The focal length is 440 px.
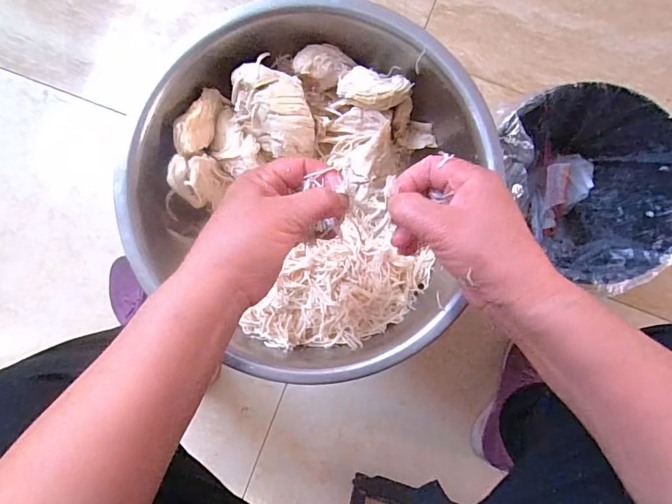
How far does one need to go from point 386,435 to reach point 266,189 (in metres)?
0.533

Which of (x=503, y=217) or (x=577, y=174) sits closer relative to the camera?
(x=503, y=217)

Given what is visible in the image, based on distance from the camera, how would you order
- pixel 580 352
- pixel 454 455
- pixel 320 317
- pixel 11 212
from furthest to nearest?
pixel 11 212 → pixel 454 455 → pixel 320 317 → pixel 580 352

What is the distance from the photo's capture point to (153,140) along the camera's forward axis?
0.395 metres

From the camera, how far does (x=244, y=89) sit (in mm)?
403

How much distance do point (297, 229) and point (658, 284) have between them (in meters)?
0.665

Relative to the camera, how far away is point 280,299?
0.393m

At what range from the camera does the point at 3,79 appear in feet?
2.441

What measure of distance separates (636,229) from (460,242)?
1.181 feet

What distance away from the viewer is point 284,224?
26.4cm

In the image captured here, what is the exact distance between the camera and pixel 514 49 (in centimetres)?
72.4

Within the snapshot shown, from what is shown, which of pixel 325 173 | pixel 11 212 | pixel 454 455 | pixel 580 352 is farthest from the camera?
pixel 11 212

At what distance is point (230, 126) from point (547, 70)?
1.835ft

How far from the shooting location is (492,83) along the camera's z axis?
708 millimetres

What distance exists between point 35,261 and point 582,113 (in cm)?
84.0

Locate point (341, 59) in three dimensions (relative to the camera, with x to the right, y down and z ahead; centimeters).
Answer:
(0.6, -18.5, 42.1)

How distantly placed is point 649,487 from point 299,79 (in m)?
0.402

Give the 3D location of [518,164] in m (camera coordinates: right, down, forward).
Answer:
(0.204, -0.098, 0.488)

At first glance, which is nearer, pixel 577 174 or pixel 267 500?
pixel 577 174

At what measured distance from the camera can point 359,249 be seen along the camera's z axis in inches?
16.51

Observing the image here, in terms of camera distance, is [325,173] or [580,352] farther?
[325,173]

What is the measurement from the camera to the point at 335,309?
40.8 centimetres

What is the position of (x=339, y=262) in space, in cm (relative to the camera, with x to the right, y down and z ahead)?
(0.3, 1.0, 41.5)
